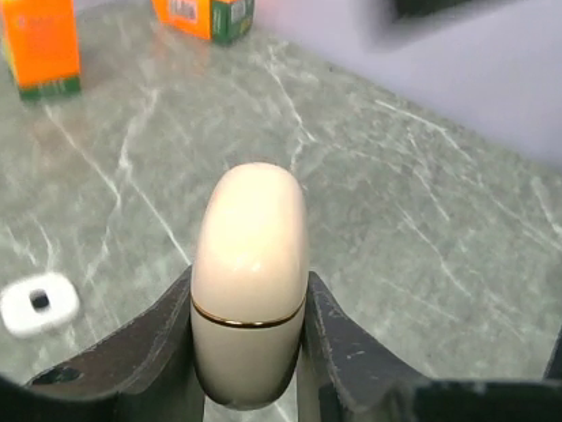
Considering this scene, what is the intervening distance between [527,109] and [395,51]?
0.20 meters

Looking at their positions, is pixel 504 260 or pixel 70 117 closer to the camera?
pixel 504 260

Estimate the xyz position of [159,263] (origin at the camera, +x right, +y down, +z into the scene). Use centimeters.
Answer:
(-10.4, 4.5, 45.8)

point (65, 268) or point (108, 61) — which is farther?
point (108, 61)

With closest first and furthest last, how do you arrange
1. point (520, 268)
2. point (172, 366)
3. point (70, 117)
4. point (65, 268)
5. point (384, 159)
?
1. point (172, 366)
2. point (65, 268)
3. point (520, 268)
4. point (70, 117)
5. point (384, 159)

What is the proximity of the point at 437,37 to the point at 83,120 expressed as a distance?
0.47m

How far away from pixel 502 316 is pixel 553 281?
8.6 centimetres

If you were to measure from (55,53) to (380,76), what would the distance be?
453 millimetres

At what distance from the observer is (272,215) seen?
0.11 meters

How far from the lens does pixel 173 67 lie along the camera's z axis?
0.69 metres

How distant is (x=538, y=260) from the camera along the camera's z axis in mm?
541

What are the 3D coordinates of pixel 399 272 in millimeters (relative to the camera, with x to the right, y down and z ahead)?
(110, 58, 497)

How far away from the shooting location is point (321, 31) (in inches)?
32.17

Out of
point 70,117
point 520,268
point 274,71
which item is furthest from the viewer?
point 274,71

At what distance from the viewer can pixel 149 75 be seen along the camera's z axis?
66.9 cm

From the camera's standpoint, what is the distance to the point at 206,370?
10.5cm

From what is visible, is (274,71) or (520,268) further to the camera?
(274,71)

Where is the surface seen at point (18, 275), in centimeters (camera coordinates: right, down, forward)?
(-21.2, 5.2, 42.5)

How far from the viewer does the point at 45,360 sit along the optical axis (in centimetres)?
37.8

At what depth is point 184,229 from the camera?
492 millimetres

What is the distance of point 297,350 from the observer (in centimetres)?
10.9

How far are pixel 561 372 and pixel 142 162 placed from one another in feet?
1.42

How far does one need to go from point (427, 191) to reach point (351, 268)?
161 millimetres
